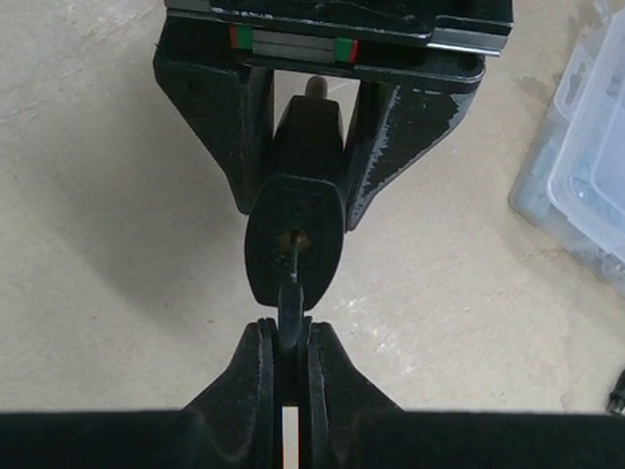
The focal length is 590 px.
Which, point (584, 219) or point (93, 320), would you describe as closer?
point (93, 320)

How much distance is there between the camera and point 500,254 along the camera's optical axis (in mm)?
311

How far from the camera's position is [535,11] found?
34.8cm

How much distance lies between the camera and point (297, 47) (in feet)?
0.444

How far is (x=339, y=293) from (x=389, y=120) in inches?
5.15

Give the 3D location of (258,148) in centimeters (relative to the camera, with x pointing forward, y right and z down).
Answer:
(17.0, -1.6, -2.5)

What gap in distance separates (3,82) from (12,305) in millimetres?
86

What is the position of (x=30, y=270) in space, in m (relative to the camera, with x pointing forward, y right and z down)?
(0.217, -0.106, 0.014)

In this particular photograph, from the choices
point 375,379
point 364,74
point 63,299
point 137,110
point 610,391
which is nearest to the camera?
point 364,74

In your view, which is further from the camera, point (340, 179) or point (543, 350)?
point (543, 350)

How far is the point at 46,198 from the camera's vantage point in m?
0.223

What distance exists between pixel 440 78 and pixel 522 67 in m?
0.228

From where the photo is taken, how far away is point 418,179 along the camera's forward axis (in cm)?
29.5

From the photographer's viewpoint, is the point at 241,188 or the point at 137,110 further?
the point at 137,110

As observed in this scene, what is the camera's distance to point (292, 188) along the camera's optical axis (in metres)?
0.165

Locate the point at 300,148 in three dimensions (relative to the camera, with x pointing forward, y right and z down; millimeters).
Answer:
(174, -4, -26)

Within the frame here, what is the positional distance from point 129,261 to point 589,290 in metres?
0.253

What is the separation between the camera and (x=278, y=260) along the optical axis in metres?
0.178

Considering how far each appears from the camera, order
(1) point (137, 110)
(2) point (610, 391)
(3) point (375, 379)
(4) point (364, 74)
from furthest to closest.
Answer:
(2) point (610, 391)
(3) point (375, 379)
(1) point (137, 110)
(4) point (364, 74)

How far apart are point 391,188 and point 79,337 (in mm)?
157

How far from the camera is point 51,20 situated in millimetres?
232

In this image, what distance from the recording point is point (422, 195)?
29.5cm

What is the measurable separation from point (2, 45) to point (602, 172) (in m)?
0.279
